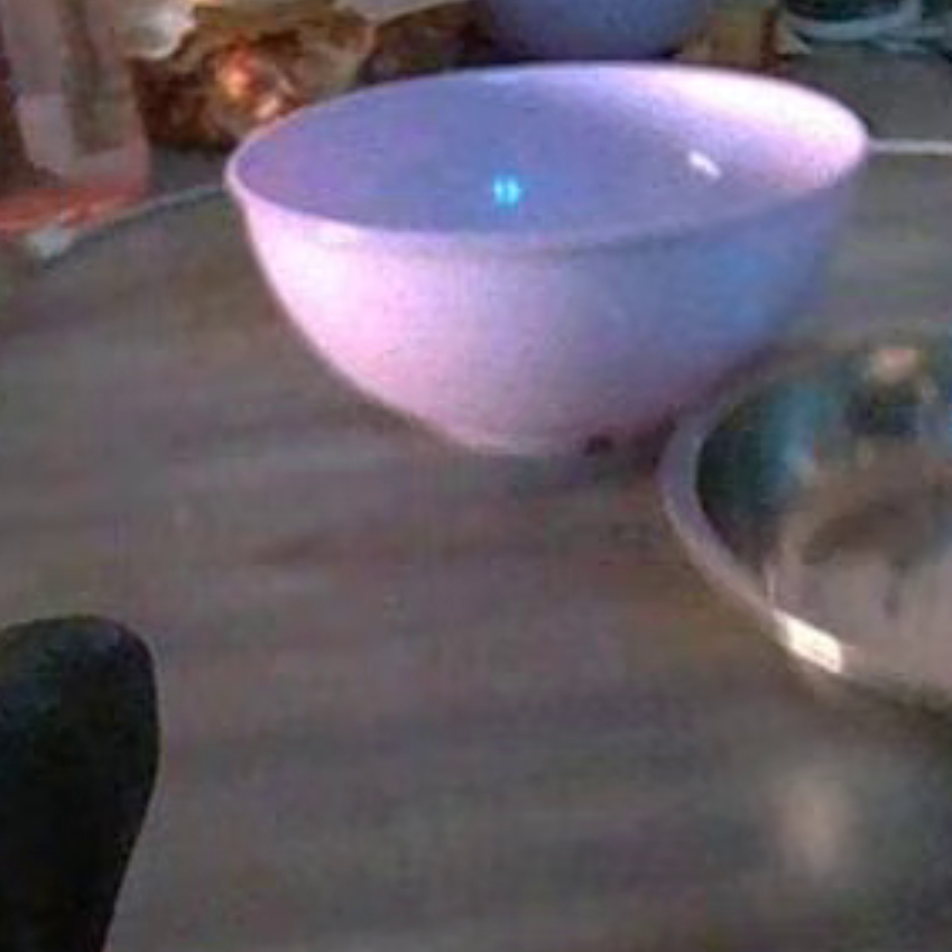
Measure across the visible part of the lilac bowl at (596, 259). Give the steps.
Physical size: about 12.1 cm
Endpoints: (257, 259), (825, 259)
Size in pixels = 825 - 257 = 568 px
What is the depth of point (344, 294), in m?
0.282
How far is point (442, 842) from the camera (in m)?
0.225
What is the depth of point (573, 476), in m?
0.318
